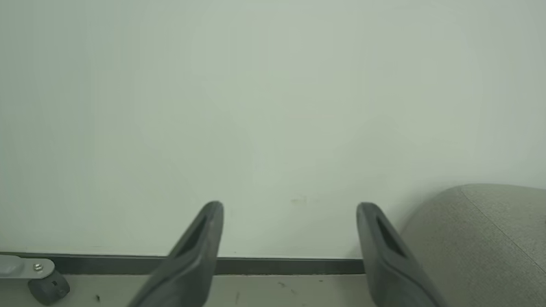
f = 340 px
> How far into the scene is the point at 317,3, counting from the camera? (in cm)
50.5 centimetres
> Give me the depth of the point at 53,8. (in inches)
17.8 inches
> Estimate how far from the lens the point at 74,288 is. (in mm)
622 millimetres
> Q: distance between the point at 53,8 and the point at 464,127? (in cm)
70.5 centimetres
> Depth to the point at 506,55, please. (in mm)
594 millimetres
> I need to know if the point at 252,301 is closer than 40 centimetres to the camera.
no
